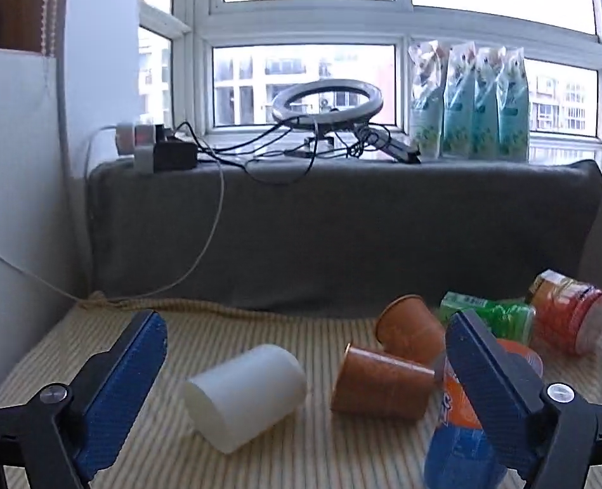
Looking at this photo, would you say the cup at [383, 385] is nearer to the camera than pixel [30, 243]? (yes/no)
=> yes
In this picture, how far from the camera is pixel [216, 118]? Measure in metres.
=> ~1.293 m
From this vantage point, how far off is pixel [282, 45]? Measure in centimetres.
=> ~120.6 cm
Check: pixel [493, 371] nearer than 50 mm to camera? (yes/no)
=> no
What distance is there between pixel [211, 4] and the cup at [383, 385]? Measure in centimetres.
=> ~127.2 cm
